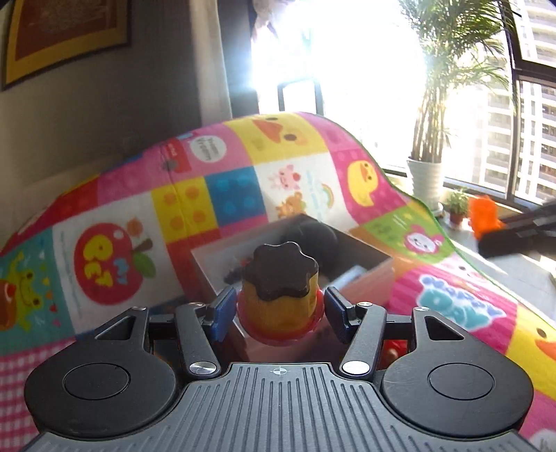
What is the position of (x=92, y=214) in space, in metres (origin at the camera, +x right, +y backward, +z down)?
(-0.313, -0.354, -0.026)

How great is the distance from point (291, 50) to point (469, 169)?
1.978 metres

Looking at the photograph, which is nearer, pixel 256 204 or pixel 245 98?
pixel 256 204

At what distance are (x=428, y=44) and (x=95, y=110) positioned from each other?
1992mm

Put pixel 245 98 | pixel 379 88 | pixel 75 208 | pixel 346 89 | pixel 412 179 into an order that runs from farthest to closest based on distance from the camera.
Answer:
pixel 346 89 > pixel 379 88 > pixel 412 179 > pixel 245 98 > pixel 75 208

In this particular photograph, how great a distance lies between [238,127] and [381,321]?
0.544m

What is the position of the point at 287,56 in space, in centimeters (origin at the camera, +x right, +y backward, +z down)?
(8.4, -222.2, -175.6)

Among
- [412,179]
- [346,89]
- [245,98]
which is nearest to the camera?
[245,98]

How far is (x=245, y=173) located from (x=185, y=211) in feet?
0.446

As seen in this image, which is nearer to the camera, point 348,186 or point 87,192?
point 87,192

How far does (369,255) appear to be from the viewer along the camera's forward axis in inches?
12.48

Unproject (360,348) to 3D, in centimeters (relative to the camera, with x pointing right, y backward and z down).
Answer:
(2.5, -7.0, 3.6)

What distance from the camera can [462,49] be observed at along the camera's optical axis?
1055mm

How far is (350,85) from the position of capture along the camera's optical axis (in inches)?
88.56

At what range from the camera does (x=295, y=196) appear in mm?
533

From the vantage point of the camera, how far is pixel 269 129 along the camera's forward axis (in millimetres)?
554

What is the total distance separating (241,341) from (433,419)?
0.202 meters

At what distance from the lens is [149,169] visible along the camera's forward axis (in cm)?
42.4

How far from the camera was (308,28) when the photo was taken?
2.199 meters

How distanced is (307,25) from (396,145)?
5.441ft

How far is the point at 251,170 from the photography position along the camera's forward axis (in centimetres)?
49.2

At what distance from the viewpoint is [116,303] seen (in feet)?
1.104

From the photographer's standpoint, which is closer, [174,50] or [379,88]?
[174,50]
